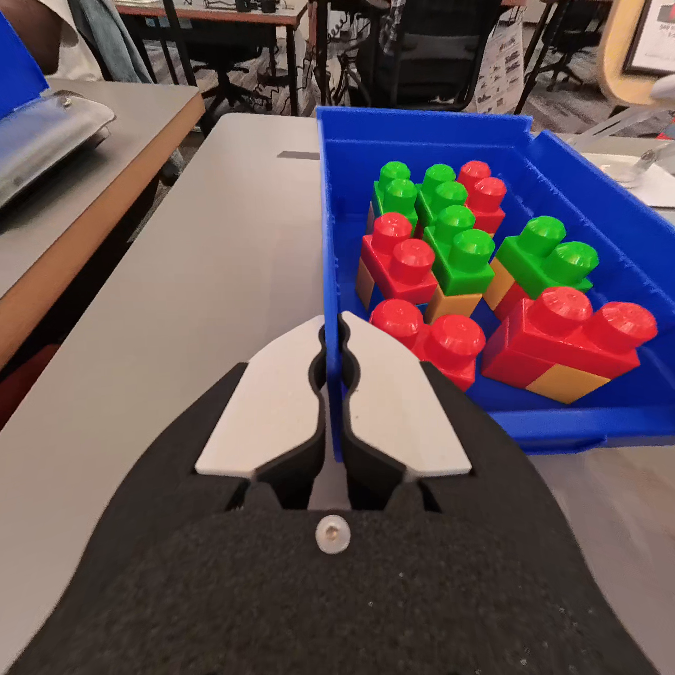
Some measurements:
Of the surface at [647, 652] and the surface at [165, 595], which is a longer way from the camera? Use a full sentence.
Of the pair the surface at [647, 652] and the surface at [165, 595], the one farther out is the surface at [647, 652].
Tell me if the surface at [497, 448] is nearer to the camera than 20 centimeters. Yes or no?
Yes
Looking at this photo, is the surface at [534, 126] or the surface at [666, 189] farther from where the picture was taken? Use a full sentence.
Between the surface at [534, 126] and the surface at [666, 189], the object deeper in the scene is the surface at [534, 126].
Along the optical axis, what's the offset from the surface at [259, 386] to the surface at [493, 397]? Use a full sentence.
The depth gap between the surface at [259, 386] and the farther surface at [493, 397] is 11.4 centimeters.
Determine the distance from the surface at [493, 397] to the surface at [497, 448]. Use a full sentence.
The segment joining the surface at [493, 397] and the surface at [497, 448] has a length of 15.1 centimeters.
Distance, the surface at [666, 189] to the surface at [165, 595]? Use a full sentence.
The Euclidean distance from the surface at [666, 189] to the surface at [165, 595] measures 68.8 centimeters.
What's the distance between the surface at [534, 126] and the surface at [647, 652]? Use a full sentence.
The direct distance between the surface at [534, 126] and the surface at [647, 652] works out to 372.0 centimeters.
